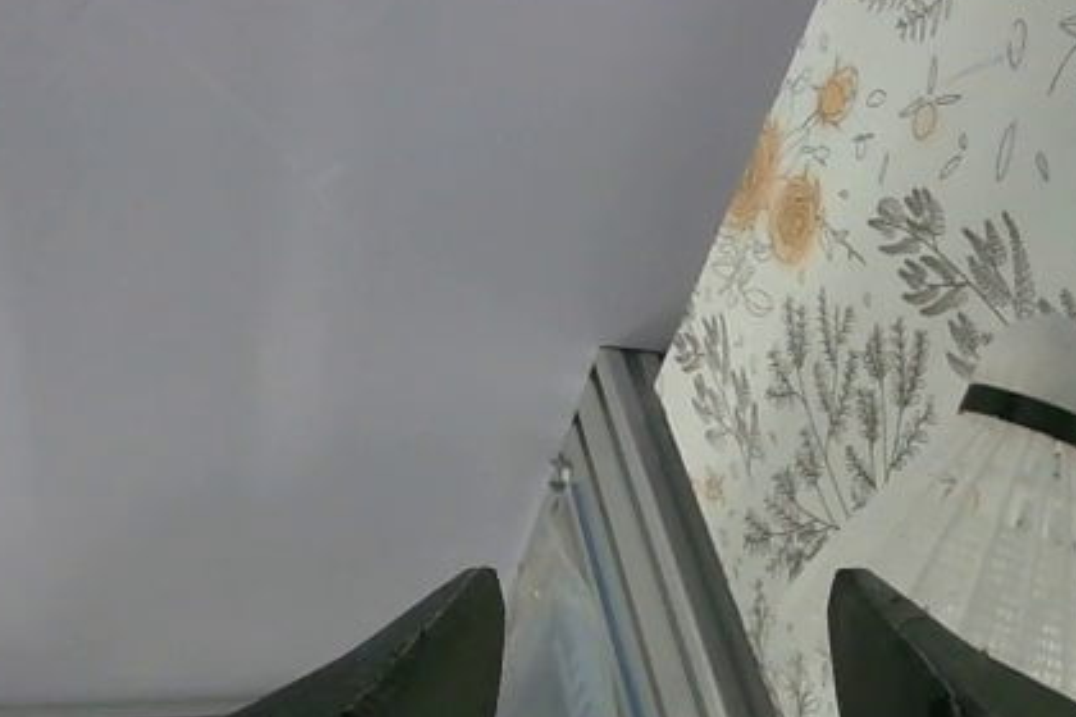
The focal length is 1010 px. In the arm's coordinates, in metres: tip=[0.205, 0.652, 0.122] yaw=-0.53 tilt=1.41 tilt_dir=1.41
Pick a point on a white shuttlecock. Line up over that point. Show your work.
White shuttlecock: at (982, 533)
Where the gripper would land: (1027, 621)
Gap right in the image: about -0.002 m
Gap up in the image: about 0.016 m
Image right, in the arm's axes = (cos(yaw), sin(yaw)) = (cos(-0.53), sin(-0.53)) = (0.863, -0.506)
Image up, in the arm's axes = (-sin(yaw), cos(yaw)) = (0.506, 0.863)
Move = gap right * image right + gap up * image up = -0.002 * (0.863, -0.506) + 0.016 * (0.506, 0.863) = (0.006, 0.015) m
New position = tip + move = (0.205, 0.652) + (0.006, 0.015) = (0.211, 0.667) m
Length of the move = sqrt(0.006^2 + 0.015^2) = 0.016 m
Lined up already (within 0.02 m)? 0.016 < 0.02, so yes
